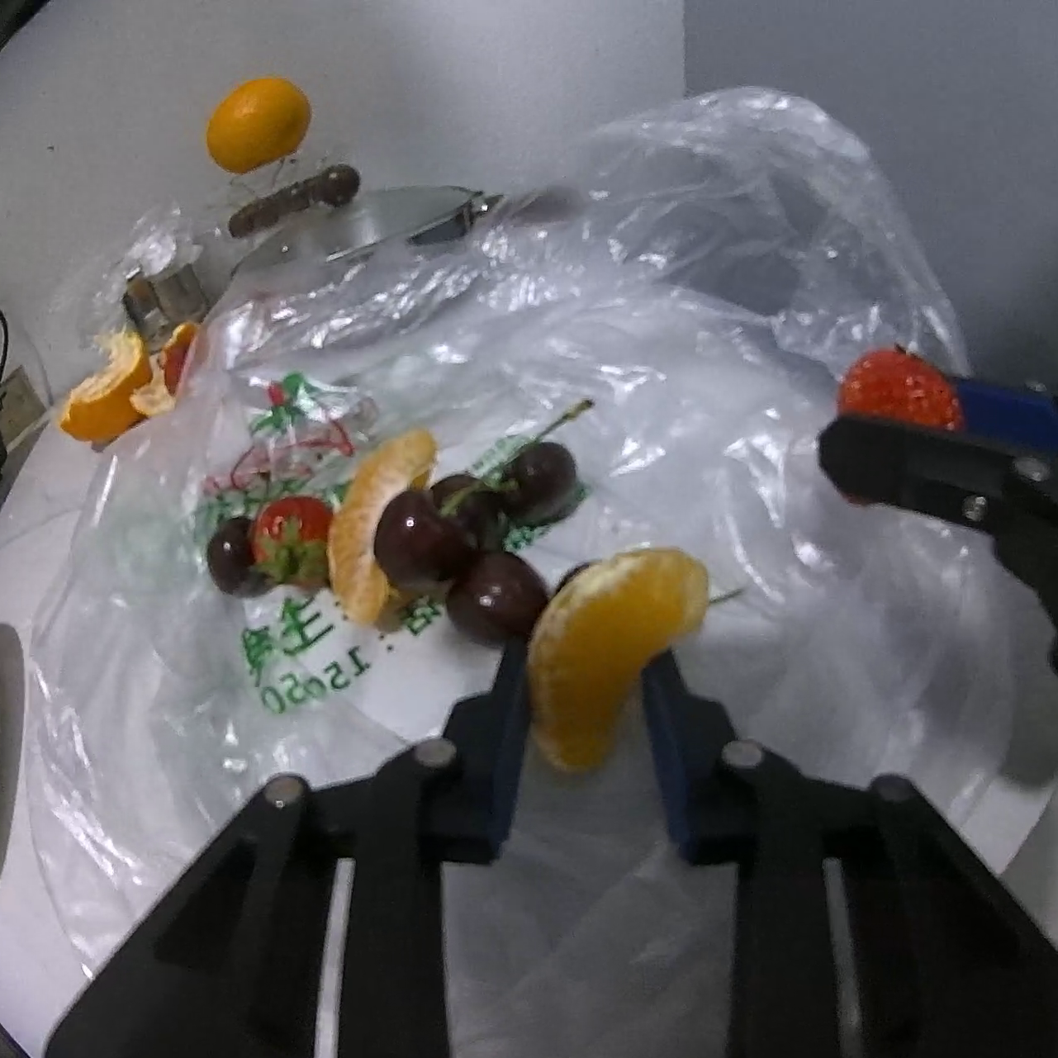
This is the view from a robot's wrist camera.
Question: After mirroring the image left-to-right, would the orange segment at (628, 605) sit to the right or left of the strawberry at (899, 386)?
Answer: right

Question: With the photo rotated by two full turns, is the strawberry at (899, 386) to the left or right of the orange segment?
Answer: right

